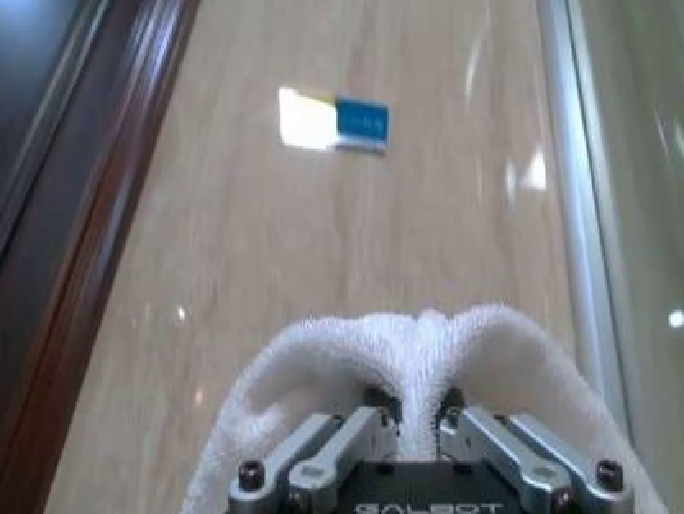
What's the 3D distance the spot at pixel <368, 189> to the spot at pixel <294, 30>? In mm, please.
About 186 mm

How far is the spot at pixel <294, 30> from where the picture was taken? In mm, please.
About 619 mm

Between the spot at pixel <187, 342> and the spot at pixel <266, 50>, which is further from where the shot was taken?
The spot at pixel <266, 50>

What's the 3D distance the spot at pixel <187, 342> to the spot at pixel <135, 373>? In mm, please.
About 44 mm

